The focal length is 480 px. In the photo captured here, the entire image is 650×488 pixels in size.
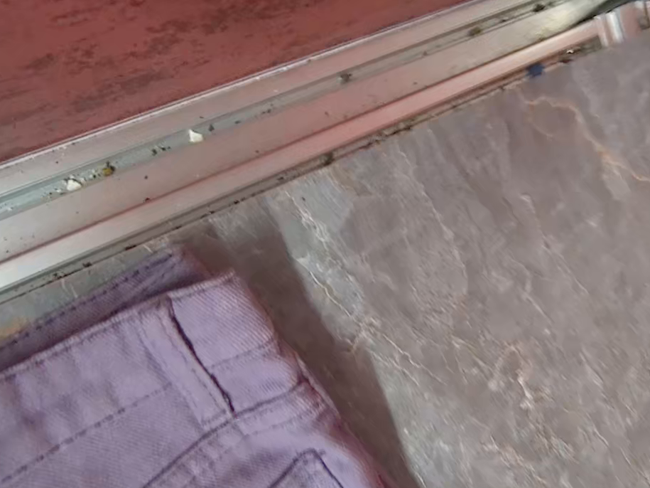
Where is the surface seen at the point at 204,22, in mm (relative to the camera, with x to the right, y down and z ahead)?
(-43, -76, 190)

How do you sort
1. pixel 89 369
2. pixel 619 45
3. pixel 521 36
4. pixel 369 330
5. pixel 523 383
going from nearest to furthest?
pixel 89 369, pixel 369 330, pixel 523 383, pixel 619 45, pixel 521 36

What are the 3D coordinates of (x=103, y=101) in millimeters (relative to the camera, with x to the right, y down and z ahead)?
(-94, -57, 223)

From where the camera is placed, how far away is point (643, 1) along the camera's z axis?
32.4 centimetres

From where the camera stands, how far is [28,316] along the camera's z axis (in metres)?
0.198

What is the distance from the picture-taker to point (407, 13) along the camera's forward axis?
0.285 m

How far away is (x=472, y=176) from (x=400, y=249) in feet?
0.188

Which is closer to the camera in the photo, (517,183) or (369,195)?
(369,195)

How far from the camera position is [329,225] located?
233mm

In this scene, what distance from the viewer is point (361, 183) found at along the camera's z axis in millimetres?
239

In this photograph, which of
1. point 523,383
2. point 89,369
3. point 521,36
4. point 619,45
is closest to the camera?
point 89,369

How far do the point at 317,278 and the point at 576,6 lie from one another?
0.273m

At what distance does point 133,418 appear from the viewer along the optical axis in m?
0.199

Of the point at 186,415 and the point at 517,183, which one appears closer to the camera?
the point at 186,415

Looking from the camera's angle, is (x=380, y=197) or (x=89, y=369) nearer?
(x=89, y=369)

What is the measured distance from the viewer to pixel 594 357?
0.276 meters

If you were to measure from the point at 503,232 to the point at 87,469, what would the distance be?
0.737 ft

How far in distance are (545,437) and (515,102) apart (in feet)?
0.600

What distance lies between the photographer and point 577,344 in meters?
0.273

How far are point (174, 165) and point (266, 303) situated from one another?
0.088 m

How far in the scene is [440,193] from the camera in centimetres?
25.1

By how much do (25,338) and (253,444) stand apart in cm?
9.8

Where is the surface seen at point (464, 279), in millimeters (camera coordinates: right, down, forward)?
(77, 18, 253)
